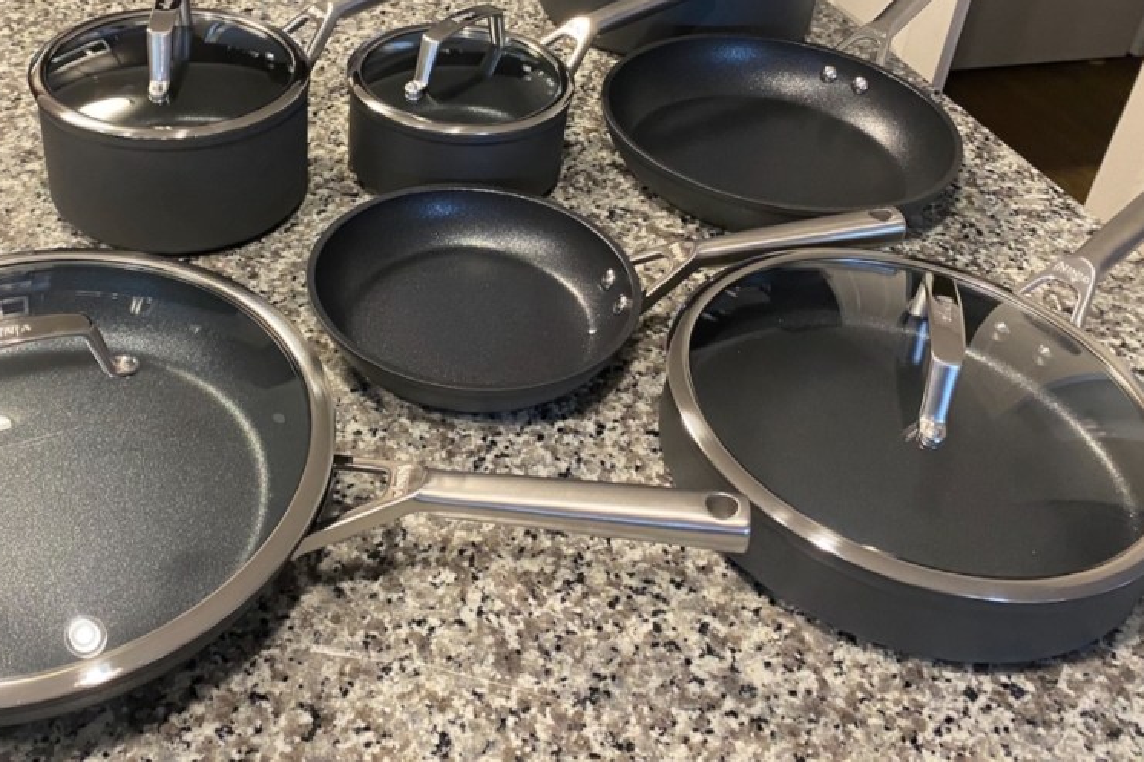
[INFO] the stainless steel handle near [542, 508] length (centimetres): 20.4
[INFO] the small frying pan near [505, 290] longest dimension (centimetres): 36.3
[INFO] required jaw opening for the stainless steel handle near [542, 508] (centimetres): 2.2
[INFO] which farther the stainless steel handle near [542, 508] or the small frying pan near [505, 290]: small frying pan
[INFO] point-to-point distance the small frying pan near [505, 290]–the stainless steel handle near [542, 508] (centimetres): 25.6
